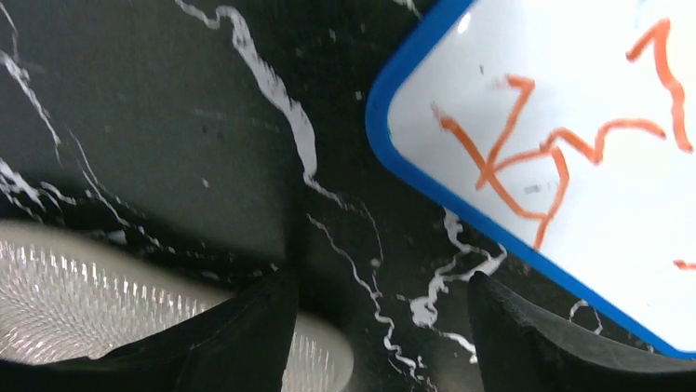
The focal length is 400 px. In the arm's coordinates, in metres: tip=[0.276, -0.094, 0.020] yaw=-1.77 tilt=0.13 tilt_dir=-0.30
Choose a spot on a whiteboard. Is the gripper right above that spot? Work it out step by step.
Whiteboard: at (632, 139)
Going straight down, the gripper lands at: (380, 268)
Offset right in the image ≈ 0.071 m
Offset up in the image ≈ 0.057 m
Image right, in the arm's axes = (cos(yaw), sin(yaw)) = (cos(-1.77), sin(-1.77)) = (-0.198, -0.980)
Image up, in the arm's axes = (-sin(yaw), cos(yaw)) = (0.980, -0.198)
Move = offset right · image right + offset up · image up = 0.071 · (-0.198, -0.980) + 0.057 · (0.980, -0.198) = (0.042, -0.081) m
Target = tip + move = (0.276, -0.094) + (0.042, -0.081) = (0.318, -0.175) m
Length of the move = √(0.042² + (-0.081)²) = 0.091 m
Lined up (within 0.02 m)? 0.091 ≥ 0.02, so no
